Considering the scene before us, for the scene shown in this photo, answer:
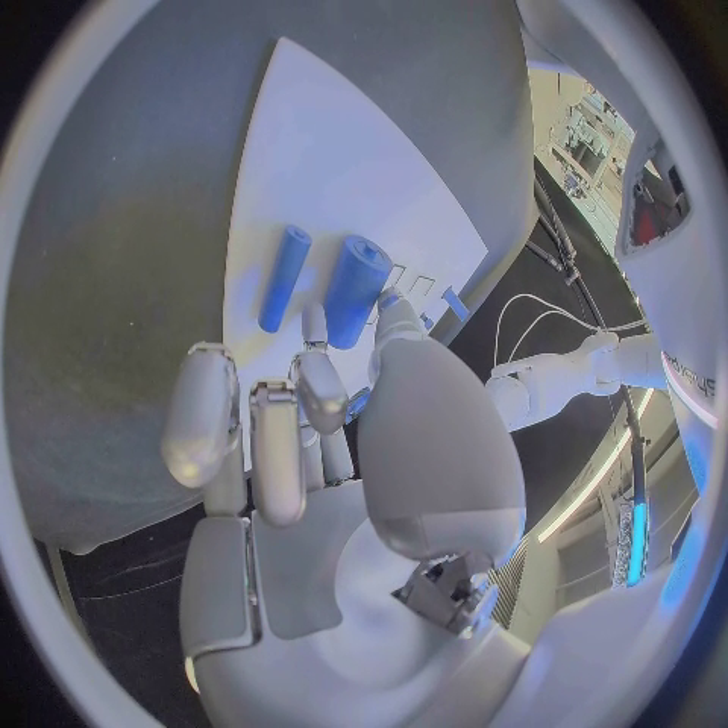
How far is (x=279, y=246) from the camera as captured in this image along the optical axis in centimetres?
9.6

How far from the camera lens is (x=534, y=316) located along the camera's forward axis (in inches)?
21.96

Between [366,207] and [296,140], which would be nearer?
[296,140]

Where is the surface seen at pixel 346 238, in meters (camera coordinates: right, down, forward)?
(-0.006, -0.059, 0.113)

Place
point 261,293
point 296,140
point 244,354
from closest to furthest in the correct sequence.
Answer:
point 296,140, point 261,293, point 244,354

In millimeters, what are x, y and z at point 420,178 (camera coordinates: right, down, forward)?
(45, -104, 117)

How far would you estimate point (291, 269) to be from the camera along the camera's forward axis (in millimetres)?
93

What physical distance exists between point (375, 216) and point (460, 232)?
0.140 m

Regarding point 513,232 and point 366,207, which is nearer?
point 366,207

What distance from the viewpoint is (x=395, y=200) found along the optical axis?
0.120 meters

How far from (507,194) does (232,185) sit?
0.333 m

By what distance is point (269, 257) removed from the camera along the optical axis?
0.315ft

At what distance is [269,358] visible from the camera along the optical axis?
0.500ft

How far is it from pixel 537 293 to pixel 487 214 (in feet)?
1.885

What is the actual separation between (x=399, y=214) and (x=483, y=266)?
12.34 inches

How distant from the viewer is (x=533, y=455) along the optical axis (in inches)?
28.01

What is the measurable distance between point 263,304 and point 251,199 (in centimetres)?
4.5

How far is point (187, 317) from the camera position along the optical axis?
88 mm

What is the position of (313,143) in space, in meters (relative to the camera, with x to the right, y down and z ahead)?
(-0.019, -0.077, 0.069)

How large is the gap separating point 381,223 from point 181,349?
14.4cm

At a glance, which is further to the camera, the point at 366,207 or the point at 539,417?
the point at 539,417

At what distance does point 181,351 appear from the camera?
9.6 centimetres

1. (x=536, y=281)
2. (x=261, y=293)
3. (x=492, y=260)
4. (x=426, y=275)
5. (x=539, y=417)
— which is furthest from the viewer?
(x=536, y=281)
